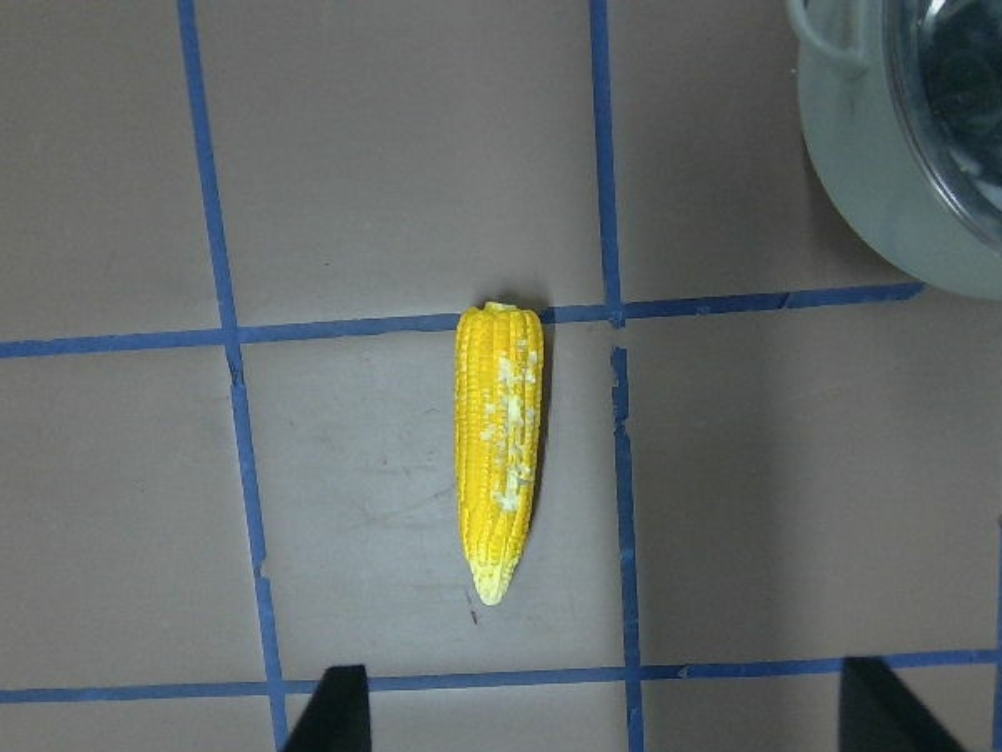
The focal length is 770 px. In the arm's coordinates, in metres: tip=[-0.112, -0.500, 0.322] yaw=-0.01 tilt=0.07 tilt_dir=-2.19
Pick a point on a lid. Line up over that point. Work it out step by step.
Lid: pixel (976, 65)
Going straight down, the gripper lands at: (579, 410)
Gap right in the image ≈ 0.207 m
Gap up in the image ≈ 0.188 m
Image right, in the arm's axes = (cos(yaw), sin(yaw)) = (cos(-0.01), sin(-0.01)) = (1.000, -0.010)
Image up, in the arm's axes = (-sin(yaw), cos(yaw)) = (0.010, 1.000)
Move = gap right * image right + gap up * image up = 0.207 * (1.000, -0.010) + 0.188 * (0.010, 1.000) = (0.209, 0.186) m
Goal = tip + move = (-0.112, -0.500) + (0.209, 0.186) = (0.097, -0.314) m
Distance to move = sqrt(0.209^2 + 0.186^2) = 0.280 m
Lined up to begin with (within 0.02 m)? 0.280 >= 0.02, so no
